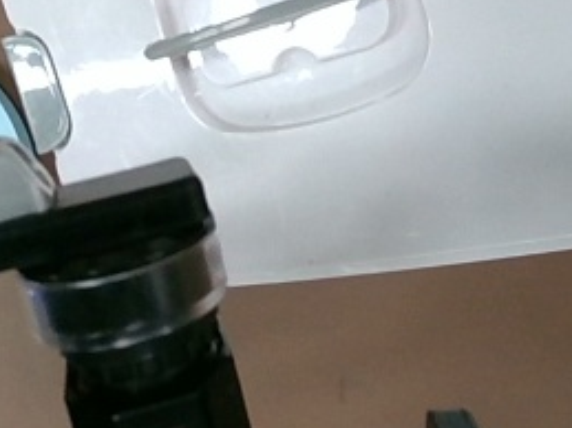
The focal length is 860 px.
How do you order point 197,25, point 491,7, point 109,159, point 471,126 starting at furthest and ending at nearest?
1. point 109,159
2. point 197,25
3. point 471,126
4. point 491,7

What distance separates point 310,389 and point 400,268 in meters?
0.26

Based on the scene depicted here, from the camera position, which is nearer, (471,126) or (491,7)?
(491,7)

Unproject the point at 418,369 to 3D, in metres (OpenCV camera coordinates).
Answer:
(0.083, 0.097, 0.564)

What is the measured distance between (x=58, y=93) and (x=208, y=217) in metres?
0.29

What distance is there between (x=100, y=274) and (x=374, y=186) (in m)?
0.22

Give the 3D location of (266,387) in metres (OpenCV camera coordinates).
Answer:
(-0.015, 0.124, 0.635)

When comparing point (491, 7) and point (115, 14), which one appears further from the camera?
point (115, 14)

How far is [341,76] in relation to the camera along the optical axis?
0.35 m

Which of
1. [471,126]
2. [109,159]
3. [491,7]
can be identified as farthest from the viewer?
[109,159]

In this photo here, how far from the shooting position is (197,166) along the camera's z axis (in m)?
0.41

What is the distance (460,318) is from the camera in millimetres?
537

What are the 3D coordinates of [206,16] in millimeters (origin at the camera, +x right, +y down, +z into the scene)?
(-36, -89, 378)

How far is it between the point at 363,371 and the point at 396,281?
7.4 centimetres

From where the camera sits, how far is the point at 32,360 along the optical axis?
74.6 centimetres

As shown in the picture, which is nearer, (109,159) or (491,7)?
(491,7)

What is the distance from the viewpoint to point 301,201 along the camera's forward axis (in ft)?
1.26

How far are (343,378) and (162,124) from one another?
0.26 m

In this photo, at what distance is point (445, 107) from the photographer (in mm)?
336

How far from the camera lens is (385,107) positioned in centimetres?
34.8

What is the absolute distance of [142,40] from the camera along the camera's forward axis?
0.40 metres

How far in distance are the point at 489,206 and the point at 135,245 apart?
0.705ft

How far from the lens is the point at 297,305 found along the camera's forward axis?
23.49 inches
